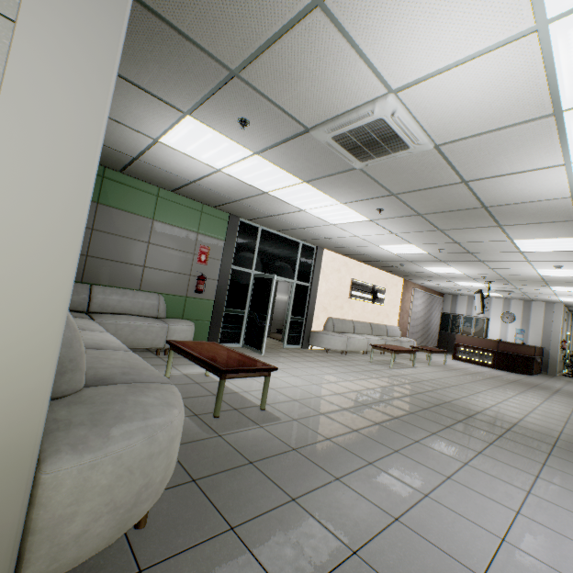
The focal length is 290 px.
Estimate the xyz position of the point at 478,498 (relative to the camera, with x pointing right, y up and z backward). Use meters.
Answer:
(1.58, -1.73, -2.43)

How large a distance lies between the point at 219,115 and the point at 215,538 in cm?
372

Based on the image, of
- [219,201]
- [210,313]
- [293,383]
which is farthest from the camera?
[210,313]

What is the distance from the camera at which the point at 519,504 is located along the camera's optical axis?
7.99ft

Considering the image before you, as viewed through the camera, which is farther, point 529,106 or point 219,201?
point 219,201

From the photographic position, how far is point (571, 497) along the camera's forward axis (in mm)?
2692

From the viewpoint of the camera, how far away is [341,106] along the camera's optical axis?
2.84 meters

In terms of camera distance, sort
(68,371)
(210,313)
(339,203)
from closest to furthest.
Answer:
(68,371) → (339,203) → (210,313)

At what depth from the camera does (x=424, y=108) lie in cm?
269

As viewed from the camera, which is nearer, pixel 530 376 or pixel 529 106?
pixel 529 106

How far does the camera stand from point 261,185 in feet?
16.9

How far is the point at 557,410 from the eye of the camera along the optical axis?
20.6 ft

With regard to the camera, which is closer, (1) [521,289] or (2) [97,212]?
(2) [97,212]

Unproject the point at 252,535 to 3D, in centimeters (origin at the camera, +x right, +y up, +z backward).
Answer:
(-19, -141, -168)

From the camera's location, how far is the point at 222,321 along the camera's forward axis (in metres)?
7.38

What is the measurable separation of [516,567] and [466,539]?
254 mm

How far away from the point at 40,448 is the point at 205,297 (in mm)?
5885

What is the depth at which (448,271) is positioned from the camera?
10.1 m

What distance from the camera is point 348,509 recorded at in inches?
80.1

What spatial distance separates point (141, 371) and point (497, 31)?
3451 millimetres

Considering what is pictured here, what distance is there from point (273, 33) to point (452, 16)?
1.21 metres

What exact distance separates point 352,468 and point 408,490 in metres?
0.45

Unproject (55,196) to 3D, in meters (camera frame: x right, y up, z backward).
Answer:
(-0.83, 0.33, -1.05)
